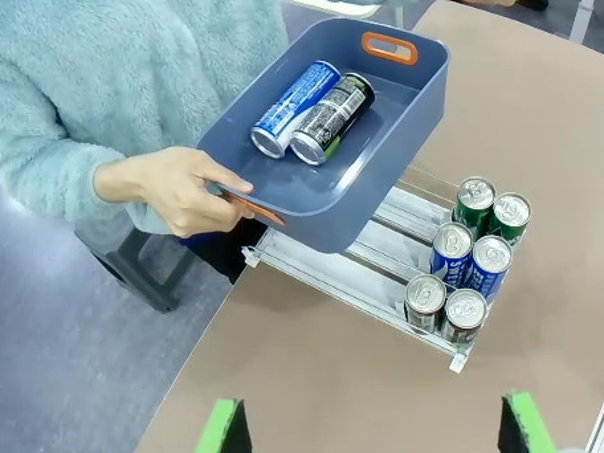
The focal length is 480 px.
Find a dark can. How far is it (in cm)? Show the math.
Position in the image: (322, 130)
Endpoints: (317, 105), (346, 130)
Size in pixels = sqrt((346 - 317)**2 + (130 - 105)**2) = 38 px
Actual size ~ 4.5 cm
Distance from the camera = focal length * actual size / size in pixels = 480 * 4.5 / 38 = 56.8 cm
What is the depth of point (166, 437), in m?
0.653
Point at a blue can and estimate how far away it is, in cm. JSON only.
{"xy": [274, 127], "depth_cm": 52.4}
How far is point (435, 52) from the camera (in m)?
0.526
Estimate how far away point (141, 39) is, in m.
0.489
